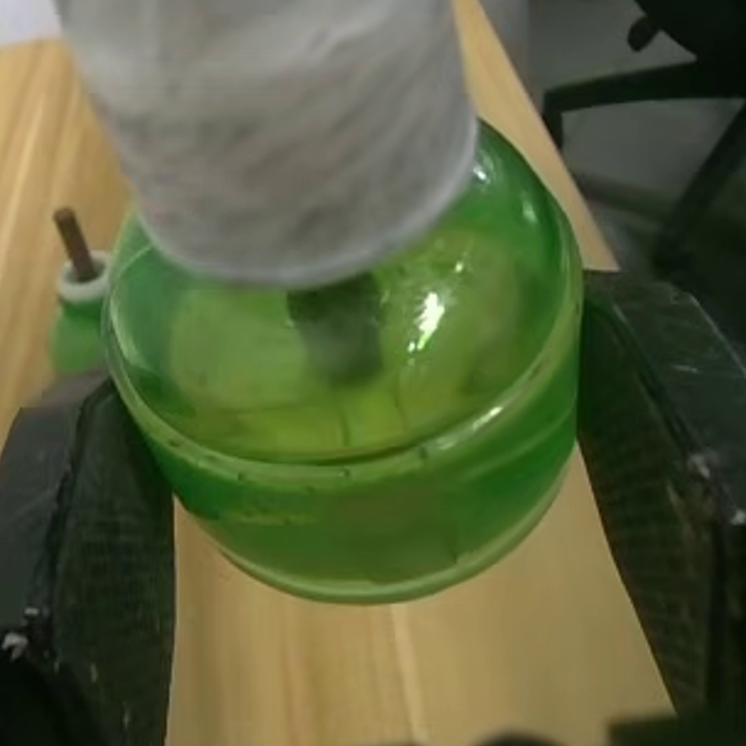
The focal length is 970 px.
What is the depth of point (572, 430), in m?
0.087
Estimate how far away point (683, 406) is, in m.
0.069
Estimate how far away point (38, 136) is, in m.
0.466
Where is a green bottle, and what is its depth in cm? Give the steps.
Pixel: (366, 435)
Endpoints: (150, 441), (576, 327)
Size in pixels = sqrt((576 - 150)^2 + (441 - 327)^2) = 441 px
True size ≈ 3.7 cm
Depth = focal length * true size / size in pixels = 970 * 3.7 / 441 = 8.1 cm
